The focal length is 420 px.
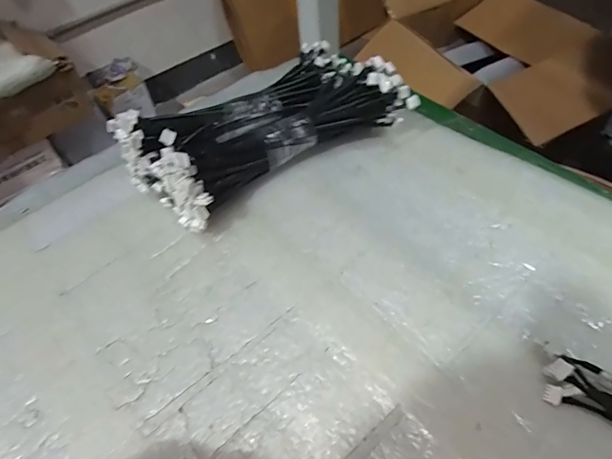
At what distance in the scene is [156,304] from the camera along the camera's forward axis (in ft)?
1.199

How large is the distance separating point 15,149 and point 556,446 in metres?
1.510

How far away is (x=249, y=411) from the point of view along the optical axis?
302mm

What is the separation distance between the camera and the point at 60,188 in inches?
18.04

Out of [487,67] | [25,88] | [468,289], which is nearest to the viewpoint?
[468,289]

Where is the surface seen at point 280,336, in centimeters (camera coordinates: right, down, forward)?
(-2.0, 8.5, 33.7)

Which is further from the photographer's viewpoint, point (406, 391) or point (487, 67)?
point (487, 67)

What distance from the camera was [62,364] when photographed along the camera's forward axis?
0.334 m

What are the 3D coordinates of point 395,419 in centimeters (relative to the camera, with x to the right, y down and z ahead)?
(6.2, 13.1, 29.3)

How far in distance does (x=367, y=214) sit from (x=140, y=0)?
1636mm

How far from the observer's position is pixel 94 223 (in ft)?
1.410

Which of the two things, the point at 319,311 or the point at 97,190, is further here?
the point at 97,190

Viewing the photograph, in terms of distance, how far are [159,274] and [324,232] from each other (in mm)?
154

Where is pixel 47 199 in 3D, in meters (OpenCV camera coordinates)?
(-0.274, -0.032, 0.452)

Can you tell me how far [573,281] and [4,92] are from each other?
140.8cm

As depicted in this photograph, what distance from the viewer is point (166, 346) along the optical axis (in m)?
0.336

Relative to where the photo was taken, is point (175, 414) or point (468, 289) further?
point (468, 289)

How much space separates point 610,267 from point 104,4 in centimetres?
173.7

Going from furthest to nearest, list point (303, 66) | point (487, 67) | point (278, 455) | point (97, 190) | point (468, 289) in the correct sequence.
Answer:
1. point (487, 67)
2. point (303, 66)
3. point (97, 190)
4. point (468, 289)
5. point (278, 455)

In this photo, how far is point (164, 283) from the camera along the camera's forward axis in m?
0.376

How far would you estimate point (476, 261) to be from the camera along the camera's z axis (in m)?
0.367

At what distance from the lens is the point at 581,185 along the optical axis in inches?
16.72

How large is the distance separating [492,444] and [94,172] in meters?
0.451
